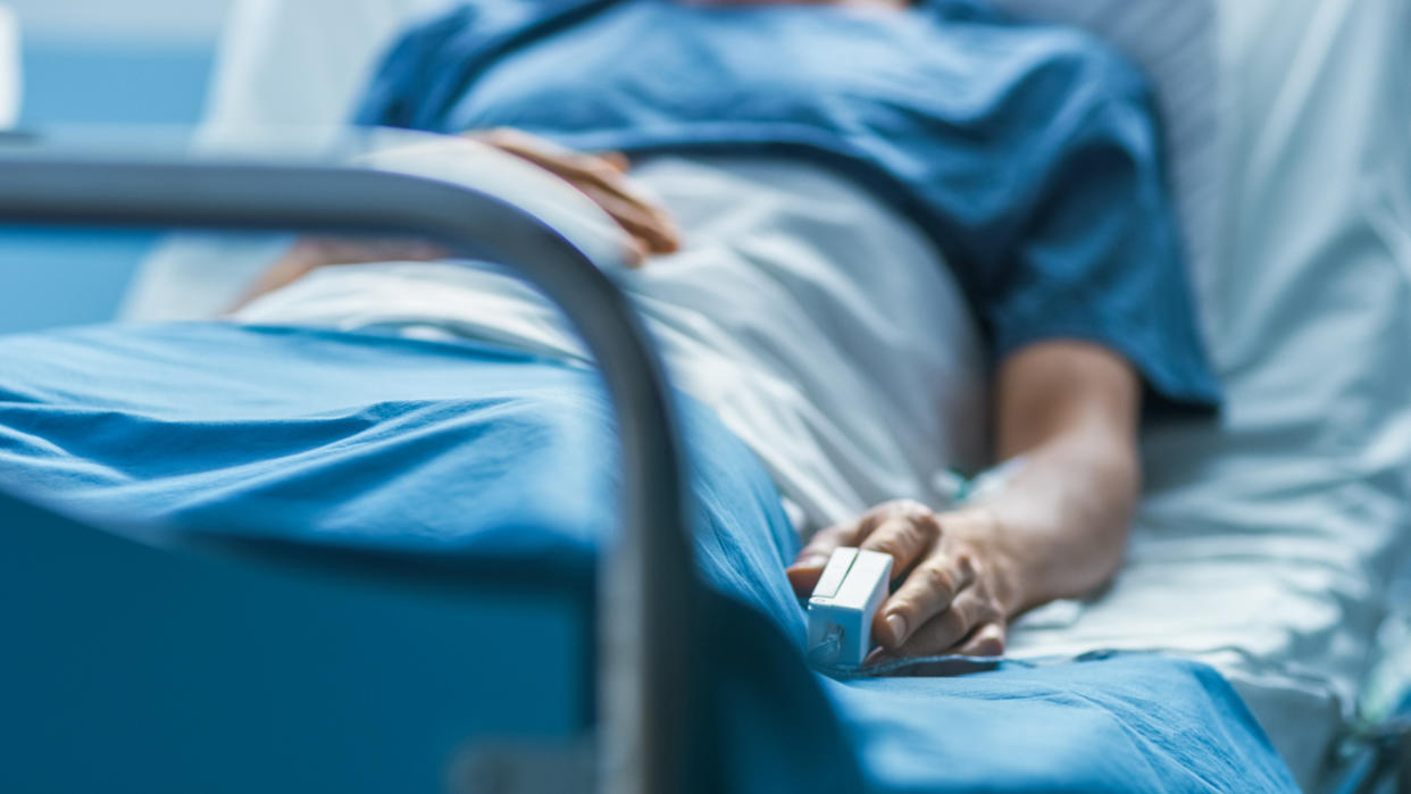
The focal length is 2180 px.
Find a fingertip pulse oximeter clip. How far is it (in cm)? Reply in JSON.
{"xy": [846, 607], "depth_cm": 93.4}
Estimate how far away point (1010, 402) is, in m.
1.37
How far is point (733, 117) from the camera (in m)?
1.39
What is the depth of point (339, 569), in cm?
78.5
